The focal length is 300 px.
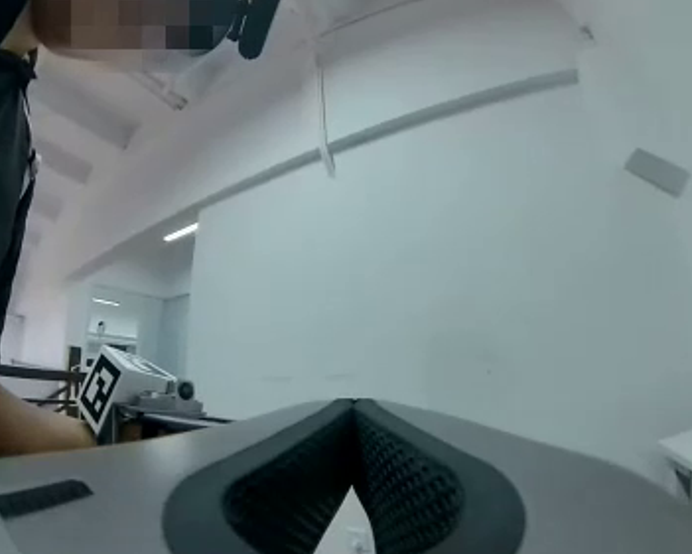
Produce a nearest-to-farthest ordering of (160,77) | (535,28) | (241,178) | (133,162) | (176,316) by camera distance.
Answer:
(535,28) < (241,178) < (160,77) < (133,162) < (176,316)

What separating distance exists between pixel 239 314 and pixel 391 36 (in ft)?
5.887

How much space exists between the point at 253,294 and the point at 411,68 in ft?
4.700

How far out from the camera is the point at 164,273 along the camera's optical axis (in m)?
3.707

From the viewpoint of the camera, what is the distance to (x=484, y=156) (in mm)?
1114

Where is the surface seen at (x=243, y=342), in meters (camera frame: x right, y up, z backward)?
(-0.521, -0.333, -1.476)

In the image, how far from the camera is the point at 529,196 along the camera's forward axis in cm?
100.3

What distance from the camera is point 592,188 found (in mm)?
892

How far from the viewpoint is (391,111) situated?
130.9 centimetres

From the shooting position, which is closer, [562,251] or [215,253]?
[562,251]

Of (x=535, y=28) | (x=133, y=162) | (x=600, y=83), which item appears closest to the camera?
(x=600, y=83)

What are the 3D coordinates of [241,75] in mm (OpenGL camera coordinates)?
(-858, 1605, -2052)

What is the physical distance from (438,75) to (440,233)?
2.649 ft

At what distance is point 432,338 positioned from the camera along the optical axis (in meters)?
1.071

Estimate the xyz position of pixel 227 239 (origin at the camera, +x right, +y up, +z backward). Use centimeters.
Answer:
(-70.2, 21.7, -170.5)

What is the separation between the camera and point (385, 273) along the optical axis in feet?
3.966

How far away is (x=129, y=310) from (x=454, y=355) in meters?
4.718

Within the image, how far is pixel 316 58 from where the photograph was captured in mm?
1654

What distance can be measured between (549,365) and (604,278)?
0.358 metres

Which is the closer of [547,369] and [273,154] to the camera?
[547,369]

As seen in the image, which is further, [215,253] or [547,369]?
[215,253]

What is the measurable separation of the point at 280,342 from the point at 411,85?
1.394m

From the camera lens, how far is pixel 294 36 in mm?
1793
